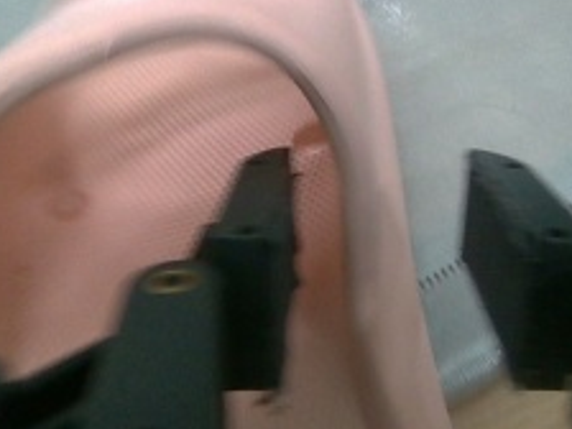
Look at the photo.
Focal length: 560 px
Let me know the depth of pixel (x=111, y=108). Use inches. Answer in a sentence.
Pixel (x=111, y=108) sits about 6.3 in away.

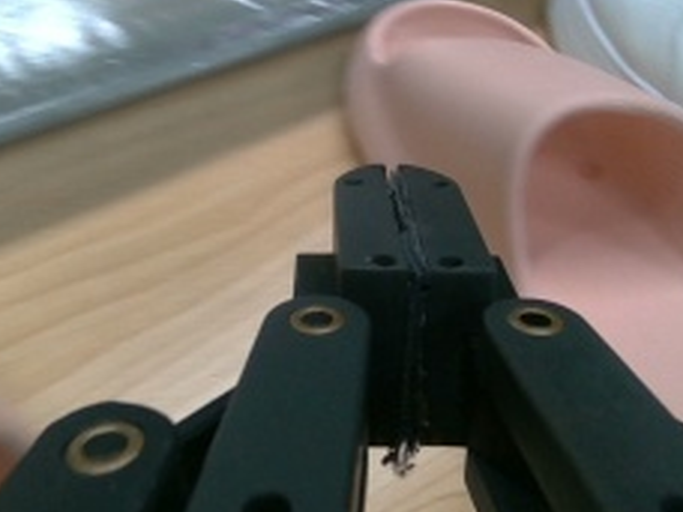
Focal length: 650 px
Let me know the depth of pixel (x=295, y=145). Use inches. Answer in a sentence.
Pixel (x=295, y=145) sits about 10.7 in away.

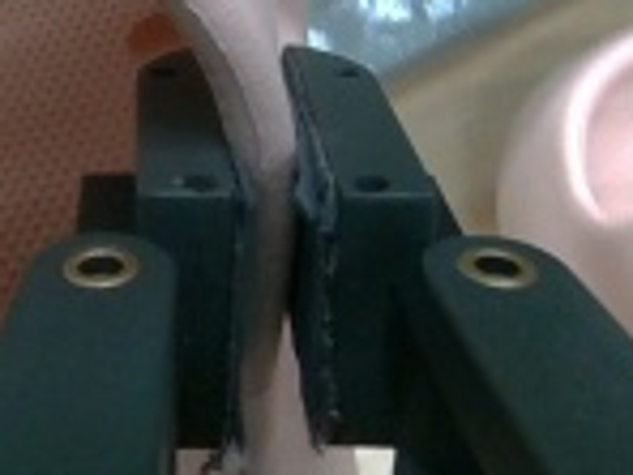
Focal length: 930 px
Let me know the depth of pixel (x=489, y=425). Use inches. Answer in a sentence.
Pixel (x=489, y=425) sits about 2.7 in away.

